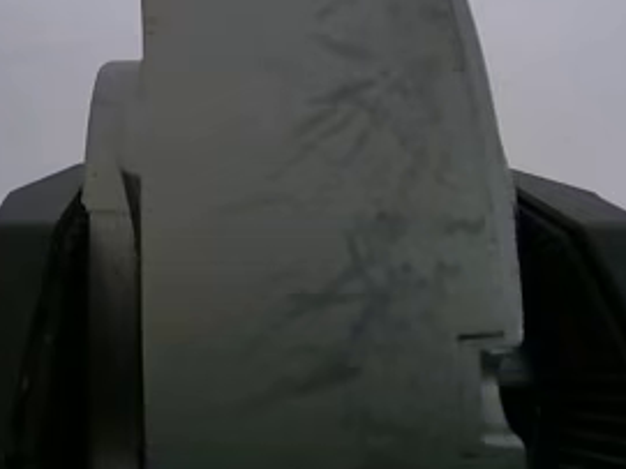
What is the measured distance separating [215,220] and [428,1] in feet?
0.10

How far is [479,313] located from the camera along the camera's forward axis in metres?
0.07

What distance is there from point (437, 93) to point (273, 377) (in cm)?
2.9

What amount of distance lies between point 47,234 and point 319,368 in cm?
2.5

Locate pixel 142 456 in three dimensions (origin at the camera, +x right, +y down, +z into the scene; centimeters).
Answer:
(-1.3, 1.7, 7.0)

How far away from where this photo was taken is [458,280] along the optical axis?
7.3 cm

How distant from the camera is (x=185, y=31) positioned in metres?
0.08

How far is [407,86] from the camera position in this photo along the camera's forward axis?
80 millimetres

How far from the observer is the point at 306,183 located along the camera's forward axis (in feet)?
0.24

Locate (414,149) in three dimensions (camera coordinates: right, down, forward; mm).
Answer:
(8, -7, 77)

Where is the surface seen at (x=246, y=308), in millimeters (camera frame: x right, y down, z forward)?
(-5, 6, 71)

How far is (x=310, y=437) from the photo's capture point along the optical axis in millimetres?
69

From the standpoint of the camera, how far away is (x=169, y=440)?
2.66 inches

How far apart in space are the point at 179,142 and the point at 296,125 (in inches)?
0.40

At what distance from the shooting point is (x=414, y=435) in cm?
7.1

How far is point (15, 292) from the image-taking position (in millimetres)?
69
